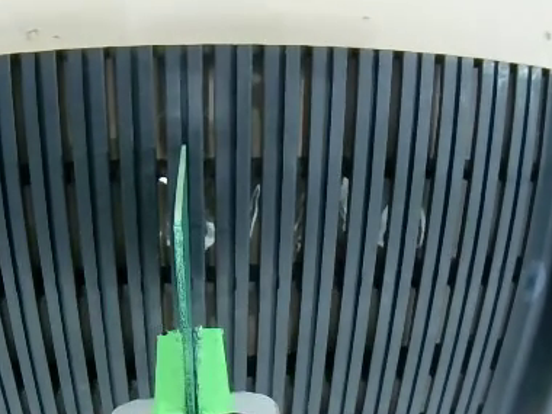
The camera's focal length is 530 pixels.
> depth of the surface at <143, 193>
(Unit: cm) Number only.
17.8
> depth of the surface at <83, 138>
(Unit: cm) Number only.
16.6
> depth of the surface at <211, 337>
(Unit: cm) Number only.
13.8
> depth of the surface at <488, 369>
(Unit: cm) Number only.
22.2
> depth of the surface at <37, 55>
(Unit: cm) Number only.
15.7
